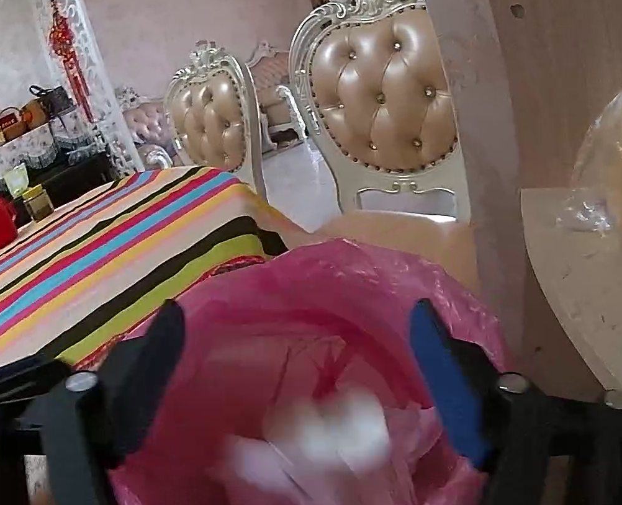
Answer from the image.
From the viewpoint of this photo, the point at (480, 85) is 25 cm away.
From the viewpoint of this photo, the point at (170, 188) is 75 cm away.
From the viewpoint of this photo, the point at (99, 24) is 284 cm away.
From the viewpoint of this photo, the point at (18, 97) is 229 cm away.
From the viewpoint of this photo, the point at (329, 288) is 27 cm away.
From the viewpoint of this photo, the point at (270, 29) is 457 cm away.
The point at (329, 288) lies at a distance from the point at (99, 24) of about 399 cm.
